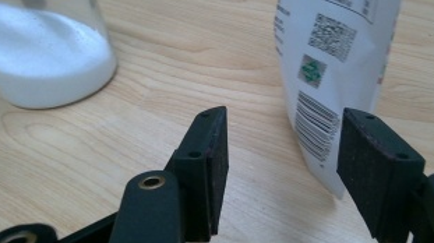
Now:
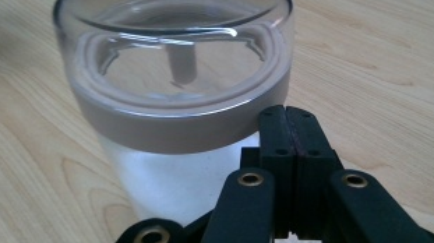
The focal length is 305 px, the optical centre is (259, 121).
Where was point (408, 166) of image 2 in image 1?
[228, 47]
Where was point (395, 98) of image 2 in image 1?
[229, 10]
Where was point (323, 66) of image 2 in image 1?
out of view
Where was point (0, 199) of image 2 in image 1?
out of view
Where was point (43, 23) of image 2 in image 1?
out of view
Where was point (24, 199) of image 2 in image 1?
out of view
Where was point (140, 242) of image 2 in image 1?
on the gripper
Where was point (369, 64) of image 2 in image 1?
out of view
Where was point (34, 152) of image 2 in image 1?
out of view
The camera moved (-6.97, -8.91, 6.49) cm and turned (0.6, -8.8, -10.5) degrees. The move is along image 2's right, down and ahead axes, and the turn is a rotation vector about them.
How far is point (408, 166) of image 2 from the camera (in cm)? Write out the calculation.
Same point in image 1: (228, 47)
Lens distortion: small
Without the rotation = (228, 47) rotated by (-0.6, 8.8, 10.5) degrees = (288, 50)
Disparity in x = 288 - 408 = -120 px
Pixels from centre = 288 - 259 = 29 px
Depth = (focal length · move right - pixels from centre · move ahead) / disparity = (305 · (-6.97) - 29 · 6.49) / (-120) = (-2125.85 - 188.21) / (-120) = -2314.06 / (-120) = 19.3 cm
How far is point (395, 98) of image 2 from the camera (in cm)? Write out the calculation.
Same point in image 1: (229, 10)
Lens distortion: small
Without the rotation = (229, 10) rotated by (-0.6, 8.8, 10.5) degrees = (296, 14)
Disparity in x = 296 - 395 = -99 px
Pixels from centre = 296 - 259 = 37 px
Depth = (focal length · move right - pixels from centre · move ahead) / disparity = (305 · (-6.97) - 37 · 6.49) / (-99) = (-2125.85 - 240.13) / (-99) = -2365.98 / (-99) = 23.9 cm
